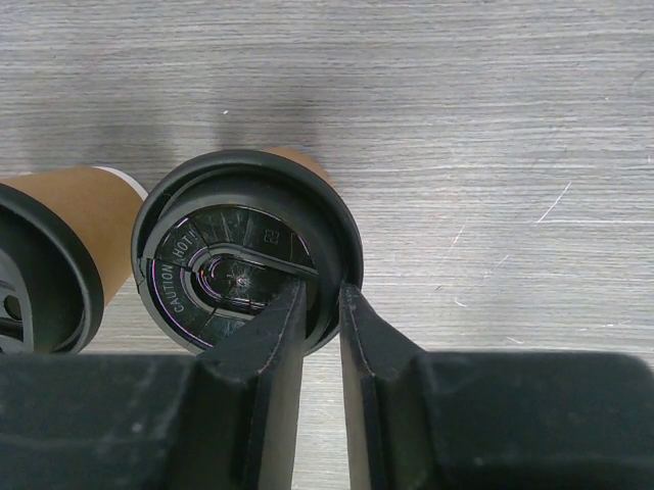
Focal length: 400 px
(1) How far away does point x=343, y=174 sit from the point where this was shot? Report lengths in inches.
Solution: 9.0
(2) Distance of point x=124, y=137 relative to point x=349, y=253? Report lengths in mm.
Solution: 161
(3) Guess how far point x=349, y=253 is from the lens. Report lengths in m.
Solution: 0.150
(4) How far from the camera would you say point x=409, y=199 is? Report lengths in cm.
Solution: 23.2
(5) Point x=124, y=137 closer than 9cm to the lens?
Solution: nope
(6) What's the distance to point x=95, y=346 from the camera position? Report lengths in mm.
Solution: 289
